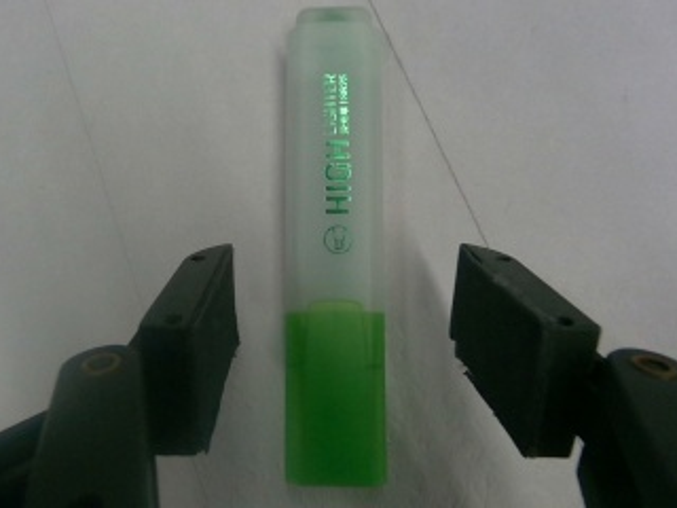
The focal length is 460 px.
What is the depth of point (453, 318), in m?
0.095
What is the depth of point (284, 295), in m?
0.122
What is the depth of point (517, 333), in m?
0.073
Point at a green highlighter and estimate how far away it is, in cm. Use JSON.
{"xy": [333, 58], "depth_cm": 11.6}
